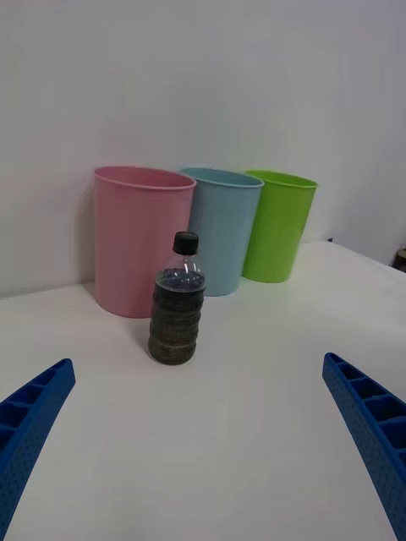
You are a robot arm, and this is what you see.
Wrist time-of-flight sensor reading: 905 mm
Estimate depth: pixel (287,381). About 17.9 inches.
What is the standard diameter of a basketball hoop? 18 inches, or about 46 centimetres.
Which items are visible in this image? A bottle of dark liquid, three plastic bins in pink, blue and green, and two blue gripper fingers are visible.
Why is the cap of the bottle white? The cap is black, not white.
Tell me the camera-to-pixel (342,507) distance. Around 12.0 inches.
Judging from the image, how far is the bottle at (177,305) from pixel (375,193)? It's about 39.2 inches.
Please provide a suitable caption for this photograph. A tabletop scene viewed from between the jaws of a gripper.
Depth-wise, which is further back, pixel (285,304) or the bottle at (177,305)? I'd go with pixel (285,304).
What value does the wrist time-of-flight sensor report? The wrist time-of-flight sensor reports 905 mm.
